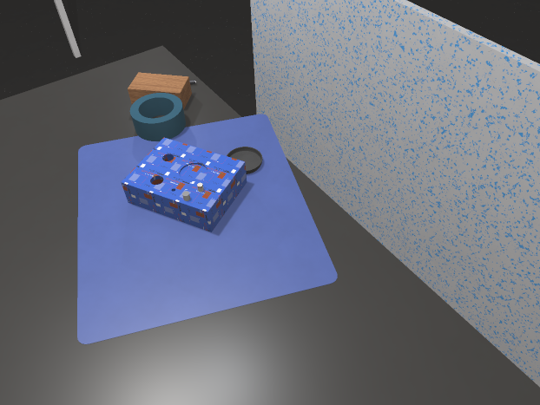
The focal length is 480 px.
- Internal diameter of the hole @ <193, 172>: 5.3 cm
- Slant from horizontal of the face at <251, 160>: 0°
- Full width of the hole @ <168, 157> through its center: 2.2 cm
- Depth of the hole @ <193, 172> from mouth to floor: 0.3 cm
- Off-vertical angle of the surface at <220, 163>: 90°
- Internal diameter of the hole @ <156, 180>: 2.4 cm
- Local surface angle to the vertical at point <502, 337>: 0°
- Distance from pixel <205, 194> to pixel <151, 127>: 25.6 cm
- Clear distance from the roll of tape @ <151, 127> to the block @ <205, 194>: 5.9 cm
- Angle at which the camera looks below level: 47°
